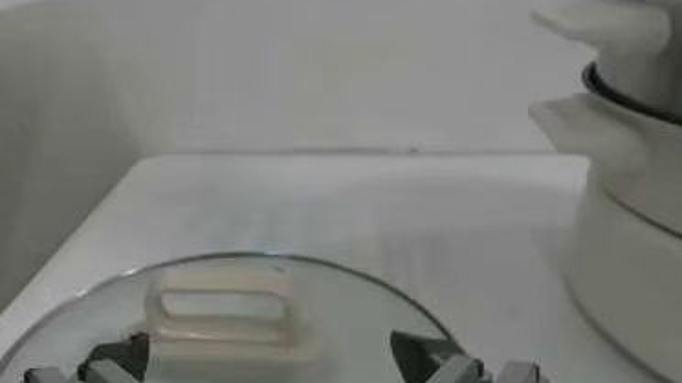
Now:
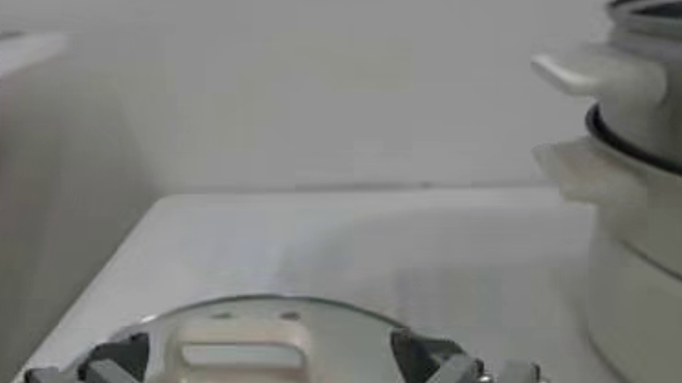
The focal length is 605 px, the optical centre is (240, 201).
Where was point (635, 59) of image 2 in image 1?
[637, 5]
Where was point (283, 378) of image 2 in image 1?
[266, 327]
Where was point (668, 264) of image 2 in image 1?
[661, 219]
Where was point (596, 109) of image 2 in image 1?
[593, 65]
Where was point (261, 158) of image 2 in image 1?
[246, 119]
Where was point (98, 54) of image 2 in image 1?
[81, 5]
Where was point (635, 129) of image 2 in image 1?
[634, 79]
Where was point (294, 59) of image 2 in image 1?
[283, 17]
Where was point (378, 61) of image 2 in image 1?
[369, 21]
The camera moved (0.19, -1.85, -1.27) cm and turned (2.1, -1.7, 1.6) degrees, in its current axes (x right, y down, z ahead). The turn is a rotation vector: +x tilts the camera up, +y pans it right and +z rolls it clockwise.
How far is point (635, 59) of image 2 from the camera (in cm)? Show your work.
Same point in image 1: (637, 5)
Lens distortion: small
Without the rotation = (637, 5) rotated by (-2.1, 1.7, -1.6) degrees = (653, 14)
Shift in y = 14 - 59 = -45 px
Pixels from centre = 14 - 201 = -187 px
Depth = (focal length * move down - pixels from centre * move ahead) / shift = (605 * (-1.85) - (-187) * (-1.27)) / (-45) = (-1119.25 - 237.49) / (-45) = -1356.74 / (-45) = 30.1 cm
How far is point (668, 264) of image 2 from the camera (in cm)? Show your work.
Same point in image 1: (661, 219)
Lens distortion: small
Without the rotation = (661, 219) rotated by (-2.1, 1.7, -1.6) degrees = (690, 230)
Shift in y = 230 - 264 = -34 px
Pixels from centre = 230 - 201 = 29 px
Depth = (focal length * move down - pixels from centre * move ahead) / shift = (605 * (-1.85) - 29 * (-1.27)) / (-34) = (-1119.25 - (-36.83)) / (-34) = -1082.42 / (-34) = 31.8 cm
